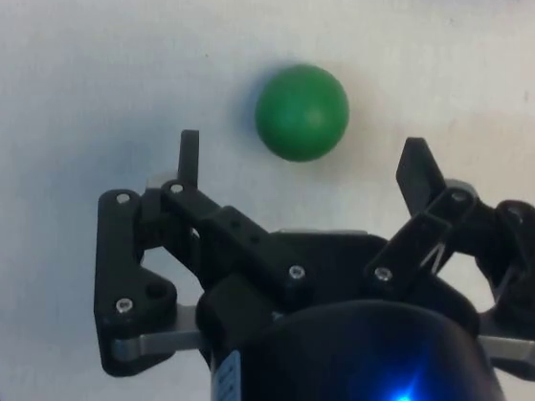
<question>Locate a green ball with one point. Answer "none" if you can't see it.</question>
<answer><302, 111></answer>
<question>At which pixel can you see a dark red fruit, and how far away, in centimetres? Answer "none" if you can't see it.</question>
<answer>none</answer>
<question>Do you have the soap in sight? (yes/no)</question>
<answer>no</answer>
